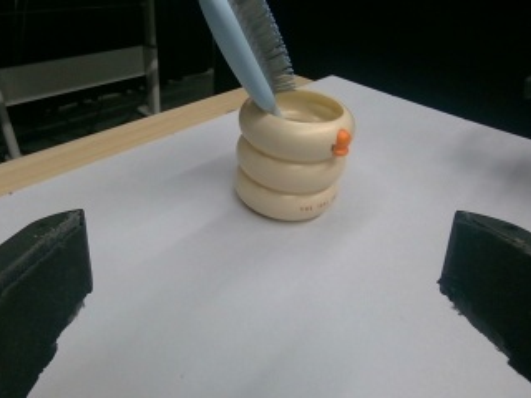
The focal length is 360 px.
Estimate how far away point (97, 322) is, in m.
0.243
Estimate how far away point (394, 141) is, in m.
0.501
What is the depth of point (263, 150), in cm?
30.4
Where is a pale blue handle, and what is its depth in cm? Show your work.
Position in the image: (233, 37)
Edge pixels: (228, 63), (252, 51)
Span in pixels = √((252 − 228)² + (63 − 51)²) = 27 px
Actual span ≈ 1.9 cm
Depth = focal length × actual span ÷ span in pixels = 360 × 1.9 ÷ 27 = 25.3 cm
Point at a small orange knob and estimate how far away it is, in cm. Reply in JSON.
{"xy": [341, 148], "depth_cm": 29.1}
